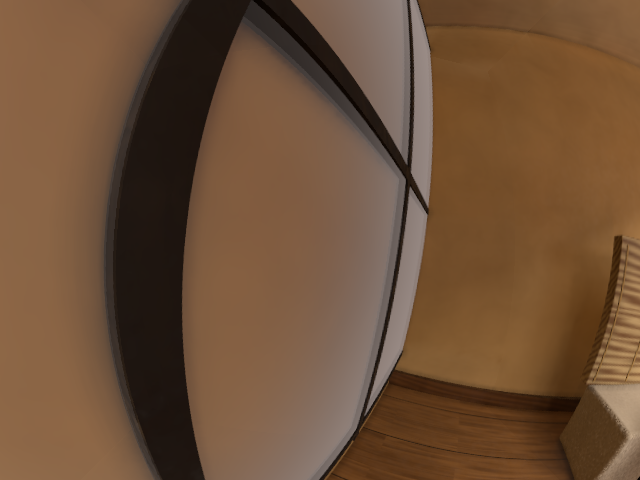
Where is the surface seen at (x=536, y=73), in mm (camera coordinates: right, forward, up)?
(1773, 1141, 1364)

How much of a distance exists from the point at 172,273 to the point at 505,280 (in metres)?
1.850

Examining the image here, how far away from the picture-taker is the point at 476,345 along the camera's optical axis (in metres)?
1.426

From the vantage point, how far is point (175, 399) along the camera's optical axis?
0.482 feet

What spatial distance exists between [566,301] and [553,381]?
25.22 inches

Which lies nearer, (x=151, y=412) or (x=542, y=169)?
(x=151, y=412)

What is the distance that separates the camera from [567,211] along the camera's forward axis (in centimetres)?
111.8

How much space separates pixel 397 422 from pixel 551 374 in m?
1.264

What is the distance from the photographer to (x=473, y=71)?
1.428m

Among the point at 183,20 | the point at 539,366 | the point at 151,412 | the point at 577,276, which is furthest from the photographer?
the point at 539,366

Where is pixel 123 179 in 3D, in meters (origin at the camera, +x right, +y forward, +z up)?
(-0.112, 0.108, 0.035)

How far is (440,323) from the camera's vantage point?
1574 millimetres

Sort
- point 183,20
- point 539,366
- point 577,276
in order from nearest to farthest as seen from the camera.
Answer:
point 183,20 < point 577,276 < point 539,366

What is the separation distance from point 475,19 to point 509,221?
184.3 centimetres

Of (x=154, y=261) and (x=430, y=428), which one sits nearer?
(x=154, y=261)

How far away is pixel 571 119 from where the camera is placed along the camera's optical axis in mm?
1034

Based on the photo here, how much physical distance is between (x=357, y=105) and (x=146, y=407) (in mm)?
464

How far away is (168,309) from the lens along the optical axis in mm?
145

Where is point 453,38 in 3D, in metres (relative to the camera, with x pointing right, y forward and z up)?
(1.196, 1.475, 1.806)

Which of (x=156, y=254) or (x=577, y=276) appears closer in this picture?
(x=156, y=254)

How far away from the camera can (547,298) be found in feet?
3.880

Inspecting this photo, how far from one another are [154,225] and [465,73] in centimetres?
229.6

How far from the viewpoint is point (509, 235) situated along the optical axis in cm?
135.8
